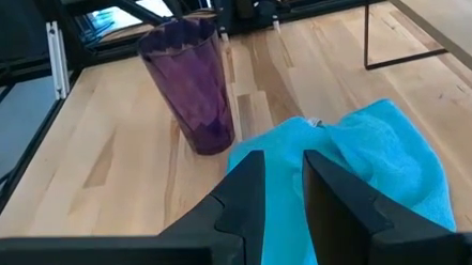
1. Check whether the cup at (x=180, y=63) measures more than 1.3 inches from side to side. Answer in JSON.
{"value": true}
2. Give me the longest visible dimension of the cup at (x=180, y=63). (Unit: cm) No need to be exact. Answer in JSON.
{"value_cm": 17}
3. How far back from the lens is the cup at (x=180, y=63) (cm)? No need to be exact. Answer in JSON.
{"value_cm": 35}
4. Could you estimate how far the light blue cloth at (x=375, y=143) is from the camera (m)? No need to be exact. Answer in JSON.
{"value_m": 0.36}
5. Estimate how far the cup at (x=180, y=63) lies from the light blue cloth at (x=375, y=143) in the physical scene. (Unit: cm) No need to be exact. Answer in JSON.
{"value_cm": 22}
